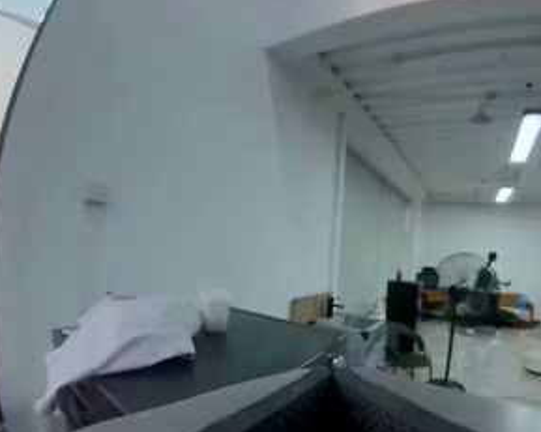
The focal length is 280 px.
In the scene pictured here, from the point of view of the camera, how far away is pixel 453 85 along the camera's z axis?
6.905 feet

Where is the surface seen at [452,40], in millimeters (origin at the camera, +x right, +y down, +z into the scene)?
(1250, -1309, 1606)

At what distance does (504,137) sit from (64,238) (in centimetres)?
412.8

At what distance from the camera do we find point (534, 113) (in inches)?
63.72

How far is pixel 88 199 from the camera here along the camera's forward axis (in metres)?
1.062

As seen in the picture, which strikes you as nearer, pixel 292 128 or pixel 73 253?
pixel 73 253

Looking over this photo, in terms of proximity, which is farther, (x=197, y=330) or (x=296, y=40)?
(x=296, y=40)

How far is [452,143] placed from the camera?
3.248m

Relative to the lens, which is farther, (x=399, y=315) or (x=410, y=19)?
(x=399, y=315)

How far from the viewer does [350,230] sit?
10.888 feet

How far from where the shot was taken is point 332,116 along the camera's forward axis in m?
2.572

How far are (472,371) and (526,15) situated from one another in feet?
11.652

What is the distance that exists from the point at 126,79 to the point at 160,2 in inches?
18.32

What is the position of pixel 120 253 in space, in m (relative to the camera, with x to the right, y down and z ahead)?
(-0.633, 0.151, 1.157)

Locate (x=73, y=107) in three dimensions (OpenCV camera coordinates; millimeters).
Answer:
(-771, -418, 999)

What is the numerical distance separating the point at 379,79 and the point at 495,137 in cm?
184.6

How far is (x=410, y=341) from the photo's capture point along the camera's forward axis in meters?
2.732

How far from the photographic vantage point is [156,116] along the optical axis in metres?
1.277

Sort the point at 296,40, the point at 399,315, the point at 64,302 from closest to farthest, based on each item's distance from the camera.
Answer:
the point at 64,302, the point at 296,40, the point at 399,315

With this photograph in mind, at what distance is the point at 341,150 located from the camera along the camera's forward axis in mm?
2678

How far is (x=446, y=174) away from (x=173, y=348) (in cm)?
522.2

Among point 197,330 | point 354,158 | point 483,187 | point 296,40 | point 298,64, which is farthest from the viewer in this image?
point 483,187

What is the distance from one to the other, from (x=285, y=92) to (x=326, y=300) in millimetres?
1717
